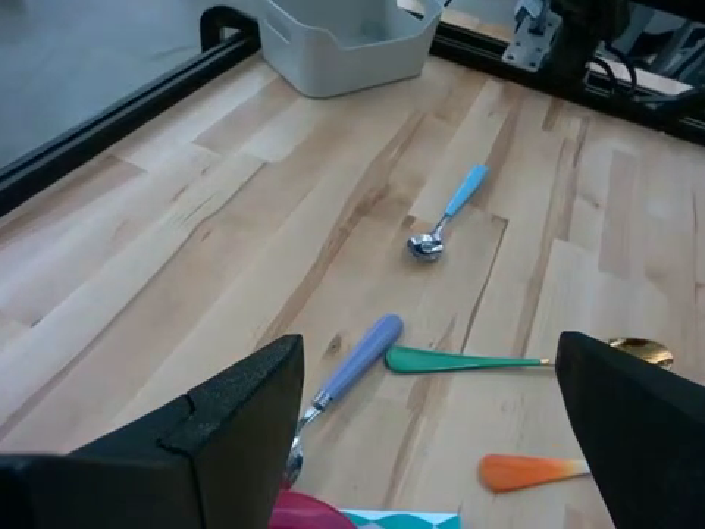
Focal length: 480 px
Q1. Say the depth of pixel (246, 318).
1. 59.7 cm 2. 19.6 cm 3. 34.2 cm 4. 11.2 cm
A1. 3

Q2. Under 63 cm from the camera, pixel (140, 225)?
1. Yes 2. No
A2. 1

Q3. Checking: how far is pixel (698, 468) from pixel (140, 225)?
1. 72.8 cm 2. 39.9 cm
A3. 2

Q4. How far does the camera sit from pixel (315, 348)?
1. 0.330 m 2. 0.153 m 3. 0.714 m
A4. 1

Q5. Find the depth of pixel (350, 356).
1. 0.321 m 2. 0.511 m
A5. 1

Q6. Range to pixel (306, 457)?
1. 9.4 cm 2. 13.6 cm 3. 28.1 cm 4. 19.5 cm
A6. 3

